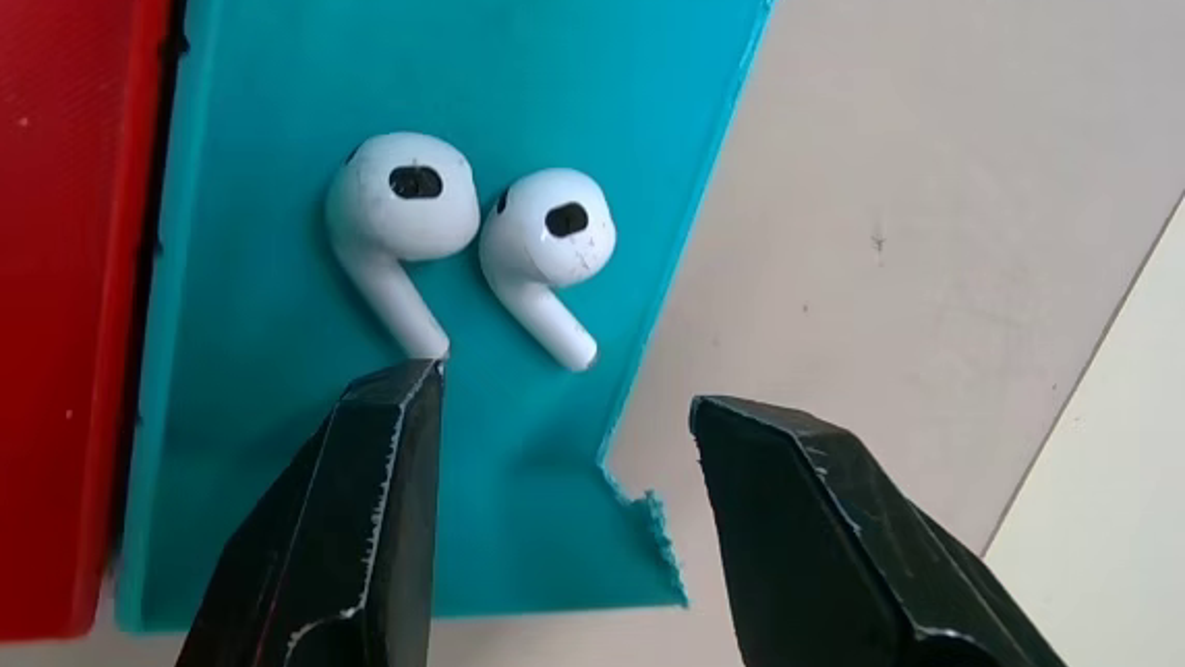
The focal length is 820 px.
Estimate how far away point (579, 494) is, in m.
0.127
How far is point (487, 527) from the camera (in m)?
0.120
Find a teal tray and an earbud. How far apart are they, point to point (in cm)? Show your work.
Teal tray: at (537, 19), depth ≈ 10.1 cm
Earbud: at (400, 201), depth ≈ 9.2 cm
Offset in the image plane ≈ 2.9 cm
Depth offset = 10.1 - 9.2 = 0.9 cm
Straight-line distance = √(offset in the image plane² + depth offset²) = √(2.9² + 0.9²) = 3.0 cm
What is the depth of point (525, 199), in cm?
10.3
